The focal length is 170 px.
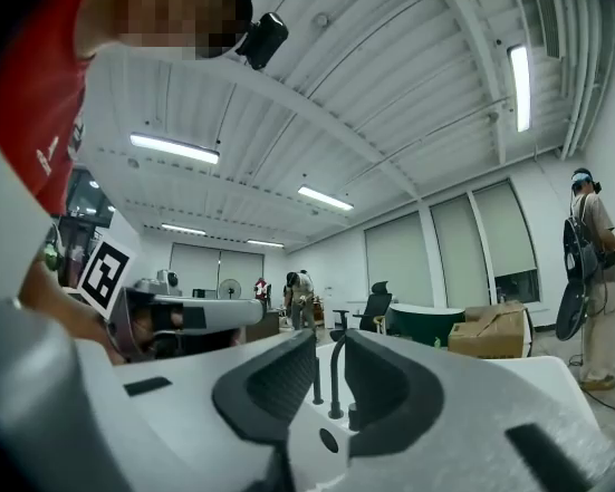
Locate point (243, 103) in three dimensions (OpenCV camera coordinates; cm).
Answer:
(-76.2, -160.5, 155.0)

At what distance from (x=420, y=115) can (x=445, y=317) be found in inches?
108.90

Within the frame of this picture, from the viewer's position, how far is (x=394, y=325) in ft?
8.846

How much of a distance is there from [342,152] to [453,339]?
2.771m

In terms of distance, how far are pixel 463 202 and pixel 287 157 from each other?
3.294 metres

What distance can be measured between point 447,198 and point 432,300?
81.66 inches

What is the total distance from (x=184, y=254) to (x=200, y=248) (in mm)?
625

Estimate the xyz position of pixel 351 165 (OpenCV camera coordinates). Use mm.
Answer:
(693, -1331, 2562)

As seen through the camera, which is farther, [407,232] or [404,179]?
[407,232]

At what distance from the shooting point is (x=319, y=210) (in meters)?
4.022

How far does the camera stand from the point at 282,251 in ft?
21.004

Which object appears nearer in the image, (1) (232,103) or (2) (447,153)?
(1) (232,103)

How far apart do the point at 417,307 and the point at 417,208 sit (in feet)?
6.834

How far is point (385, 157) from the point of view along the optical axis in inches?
81.95

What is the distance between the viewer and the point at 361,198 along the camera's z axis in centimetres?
352.4

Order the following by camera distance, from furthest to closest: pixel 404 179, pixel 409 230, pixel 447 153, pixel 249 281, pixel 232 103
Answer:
1. pixel 249 281
2. pixel 409 230
3. pixel 404 179
4. pixel 447 153
5. pixel 232 103

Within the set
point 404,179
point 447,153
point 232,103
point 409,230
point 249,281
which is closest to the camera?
point 232,103

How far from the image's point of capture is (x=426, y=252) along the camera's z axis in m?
2.841

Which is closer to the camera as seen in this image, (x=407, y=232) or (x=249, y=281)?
(x=407, y=232)

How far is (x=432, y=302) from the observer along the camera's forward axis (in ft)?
8.735

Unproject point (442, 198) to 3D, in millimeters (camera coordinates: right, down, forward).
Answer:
(2663, -984, 2673)

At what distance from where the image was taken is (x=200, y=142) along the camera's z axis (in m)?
2.036

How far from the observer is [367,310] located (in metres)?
2.157
